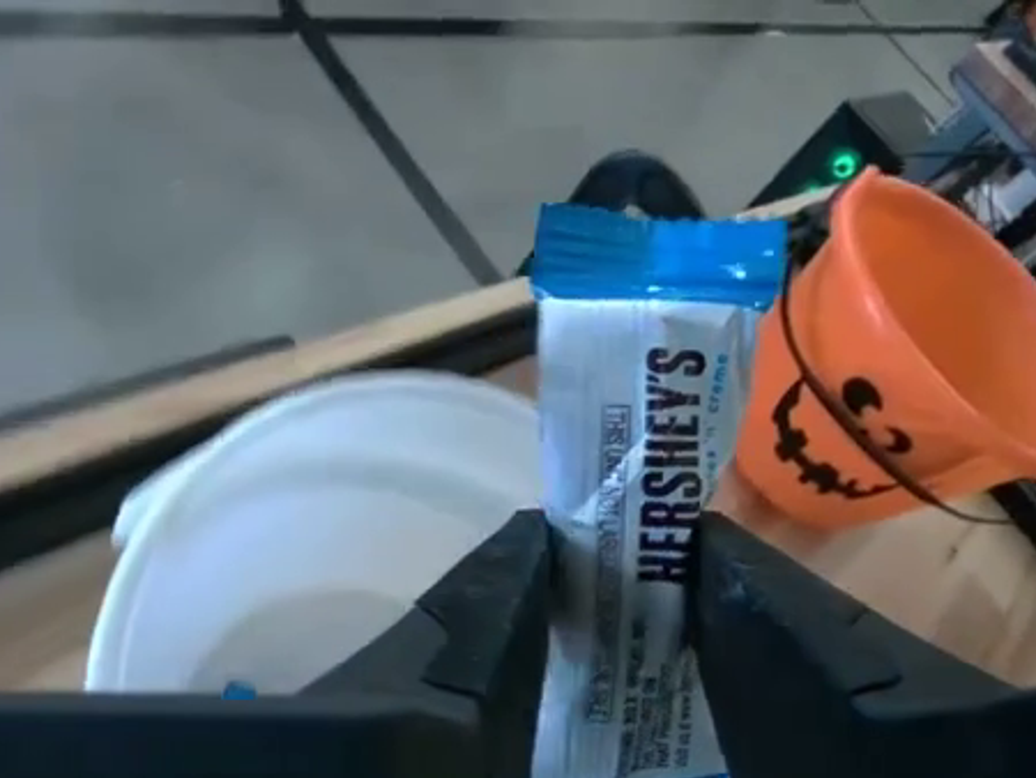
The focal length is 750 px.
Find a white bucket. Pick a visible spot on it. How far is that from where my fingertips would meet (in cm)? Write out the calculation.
Where the fingertips would meet: at (626, 551), depth: about 11.0 cm
White bucket: at (314, 516), depth: about 21.9 cm
Ahead = object depth - fingertip depth = 21.9 - 11.0 = 10.9 cm
Right of the fingertips: about -8.2 cm
Down from the fingertips: about 0.9 cm
Distance = sqrt(ahead^2 + right^2 + down^2) = sqrt(10.9^2 + (-8.2)^2 + 0.9^2) = 13.7 cm
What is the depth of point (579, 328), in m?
0.091
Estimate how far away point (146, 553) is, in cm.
14.4
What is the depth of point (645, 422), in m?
0.093
